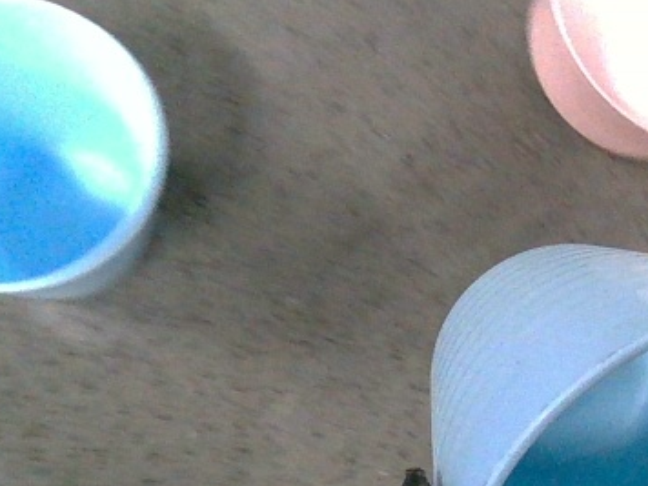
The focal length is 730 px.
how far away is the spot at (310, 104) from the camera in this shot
about 28.4 cm
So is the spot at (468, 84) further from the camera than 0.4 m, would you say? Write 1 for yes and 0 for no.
0
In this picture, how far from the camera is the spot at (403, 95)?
about 29.2 cm
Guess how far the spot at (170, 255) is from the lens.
about 26.1 cm
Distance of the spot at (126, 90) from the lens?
about 19.9 cm
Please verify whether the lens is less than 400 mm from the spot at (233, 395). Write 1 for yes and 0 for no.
1
